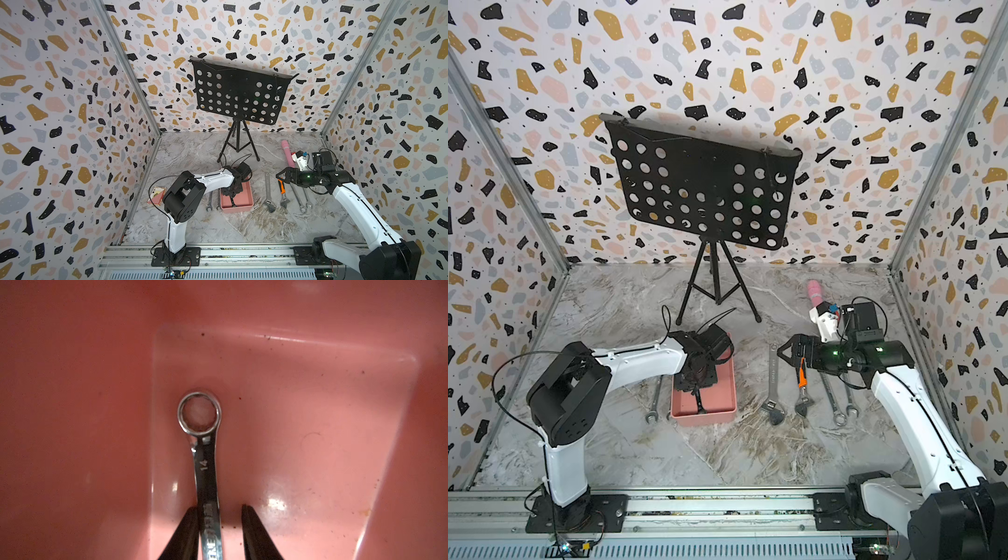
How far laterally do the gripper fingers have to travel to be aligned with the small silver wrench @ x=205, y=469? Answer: left: 8 millimetres
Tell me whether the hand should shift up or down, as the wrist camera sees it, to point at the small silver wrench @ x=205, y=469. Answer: up
